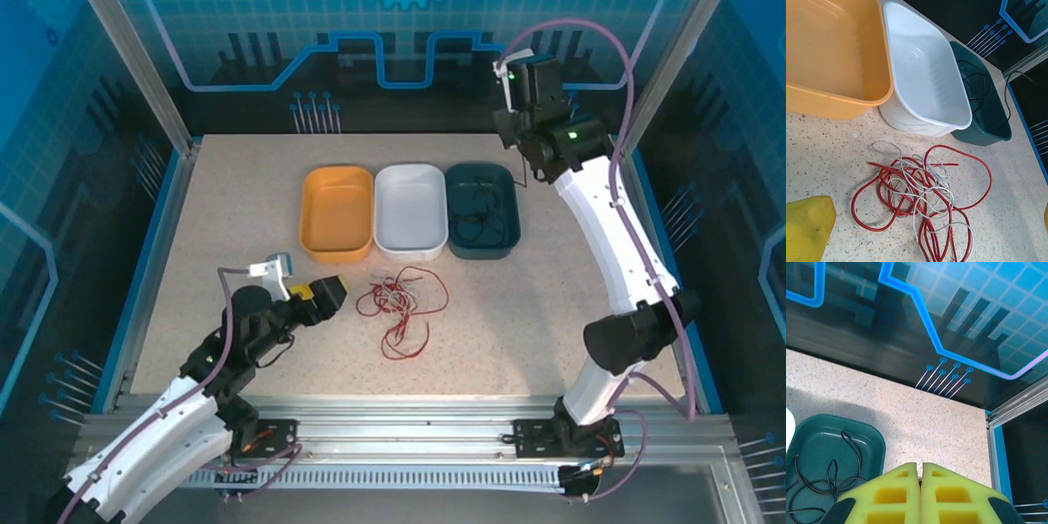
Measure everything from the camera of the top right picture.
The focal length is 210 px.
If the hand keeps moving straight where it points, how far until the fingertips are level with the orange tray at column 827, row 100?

13.0 centimetres or so.

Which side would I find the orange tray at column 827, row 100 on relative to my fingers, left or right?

Left, as far as I can tell.

